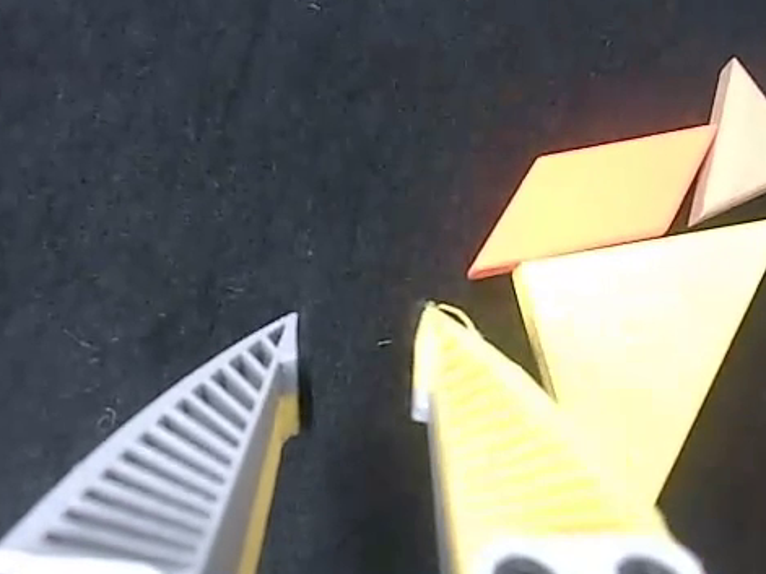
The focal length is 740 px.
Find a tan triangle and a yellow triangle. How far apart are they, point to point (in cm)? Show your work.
Tan triangle: at (748, 143), depth ≈ 18.6 cm
Yellow triangle: at (641, 330), depth ≈ 16.9 cm
Gap in the image plane ≈ 5.6 cm
Depth gap = 18.6 - 16.9 = 1.7 cm
Total distance = √(gap in the image plane² + depth gap²) = √(5.6² + 1.7²) = 5.9 cm
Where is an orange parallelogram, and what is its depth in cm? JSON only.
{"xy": [594, 191], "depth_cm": 18.3}
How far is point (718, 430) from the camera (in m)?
0.165
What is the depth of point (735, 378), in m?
0.170
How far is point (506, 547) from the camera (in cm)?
7.8
